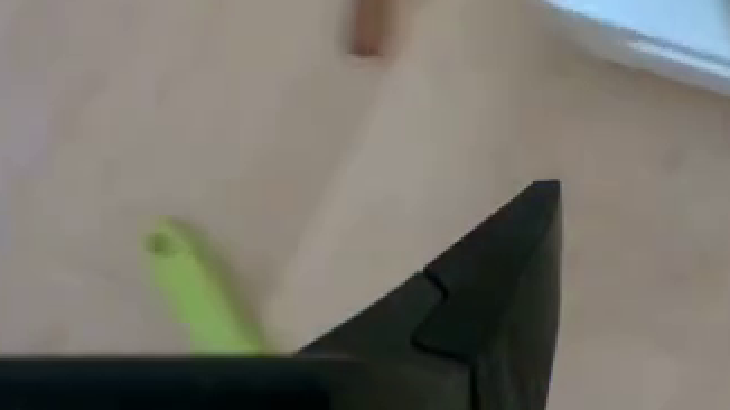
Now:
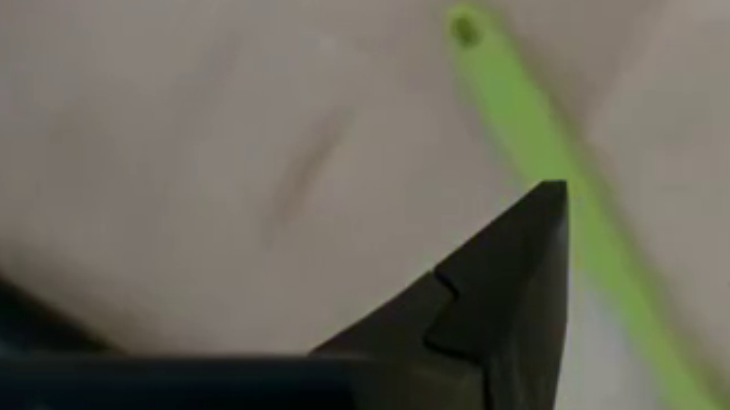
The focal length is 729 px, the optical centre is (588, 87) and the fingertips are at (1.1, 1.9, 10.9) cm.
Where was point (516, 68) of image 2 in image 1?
[198, 271]
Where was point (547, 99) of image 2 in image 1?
[230, 295]
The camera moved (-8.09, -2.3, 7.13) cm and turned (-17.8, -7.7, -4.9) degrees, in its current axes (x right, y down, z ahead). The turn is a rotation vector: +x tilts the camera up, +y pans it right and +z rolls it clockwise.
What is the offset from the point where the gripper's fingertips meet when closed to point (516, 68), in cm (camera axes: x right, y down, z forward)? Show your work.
In image 1: (198, 271)
Lens distortion: small
With the camera's turn undone = (198, 271) rotated by (17.8, 7.7, 4.9) degrees = (320, 10)
Disparity in x = 320 - 516 = -196 px
Pixels from centre = 320 - 588 = -268 px
Depth = (focal length * move right - pixels from centre * move ahead) / disparity = (729 * (-8.09) - (-268) * 7.13) / (-196) = (-5897.61 - (-1910.84)) / (-196) = -3986.77 / (-196) = 20.3 cm
Right of the camera = (x - centre x) * depth / focal length = (516 - 588) * 20.3 / 729 = -2.0 cm
Down from the camera = (y - centre y) * depth / focal length = (68 - 87) * 20.3 / 729 = -0.5 cm
Offset = (right, down, depth) - fingertips = (-2.0, -0.5, 20.3) - (1.1, 1.9, 10.9) = (-3.1, -2.4, 9.4) cm
Is that point where the fingertips would close? no
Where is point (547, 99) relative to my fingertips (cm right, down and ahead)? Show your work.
In image 1: (230, 295)
Lens distortion: small
With the camera's turn undone = (230, 295) rotated by (17.8, 7.7, 4.9) degrees = (348, 34)
Disparity in x = 348 - 547 = -199 px
Pixels from centre = 348 - 588 = -240 px
Depth = (focal length * move right - pixels from centre * move ahead) / disparity = (729 * (-8.09) - (-240) * 7.13) / (-199) = (-5897.61 - (-1711.2)) / (-199) = -4186.41 / (-199) = 21.0 cm
Right of the camera = (x - centre x) * depth / focal length = (547 - 588) * 21.0 / 729 = -1.2 cm
Down from the camera = (y - centre y) * depth / focal length = (99 - 87) * 21.0 / 729 = 0.3 cm
Offset = (right, down, depth) - fingertips = (-1.2, 0.3, 21.0) - (1.1, 1.9, 10.9) = (-2.3, -1.6, 10.1) cm
Is that point where the fingertips would close? no
